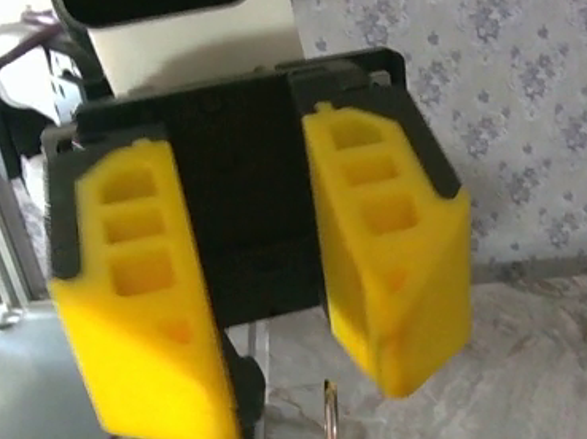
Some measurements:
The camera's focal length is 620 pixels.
Input: what is distance of the spot at pixel [283, 234] to the camera
1) 27 centimetres 2) 17 centimetres 3) 43 centimetres 4) 11 centimetres
Output: 2
Input: 10 centimetres: is the spot at pixel [61, 107] farther than that from the camera?
1) No 2) Yes
Output: 2
Input: How far away from the viewer does the spot at pixel [388, 282] sit?
1) 10 centimetres 2) 22 centimetres 3) 2 centimetres 4) 5 centimetres
Output: 1
Input: How much more remote from the camera is the spot at pixel [171, 140] than the spot at pixel [223, 382]?
1) 12 centimetres 2) 6 centimetres 3) 25 centimetres
Output: 2
Input: Please determine how far apart the spot at pixel [171, 140] and the spot at pixel [388, 282] are.
1) 15 centimetres 2) 4 centimetres 3) 7 centimetres 4) 31 centimetres
Output: 3
Input: Does the spot at pixel [374, 240] sit beyond the 18 centimetres mark from the camera?
1) Yes 2) No
Output: 2
